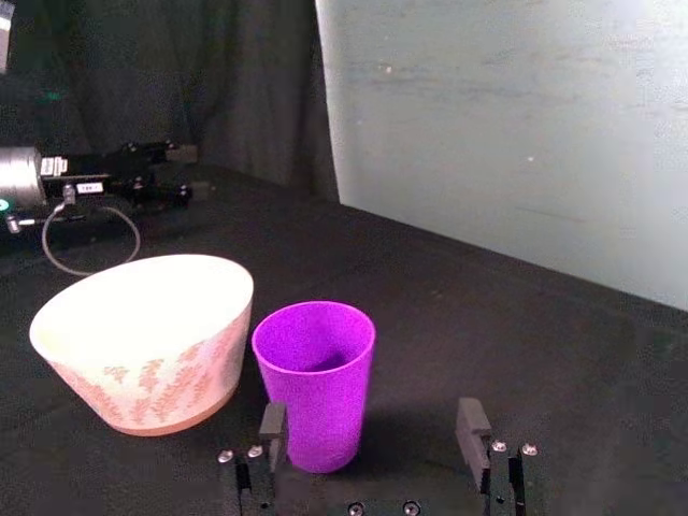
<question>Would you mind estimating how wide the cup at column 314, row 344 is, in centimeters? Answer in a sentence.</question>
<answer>A gripper closing on the cup at column 314, row 344 needs an opening of about 5.1 centimeters.</answer>
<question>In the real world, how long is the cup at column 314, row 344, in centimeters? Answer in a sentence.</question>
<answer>At full length, the cup at column 314, row 344 measures close to 9.4 centimeters.</answer>
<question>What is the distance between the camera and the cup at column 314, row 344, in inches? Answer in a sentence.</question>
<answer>Along the camera's viewing axis, the cup at column 314, row 344 is 10.0 inches out.</answer>
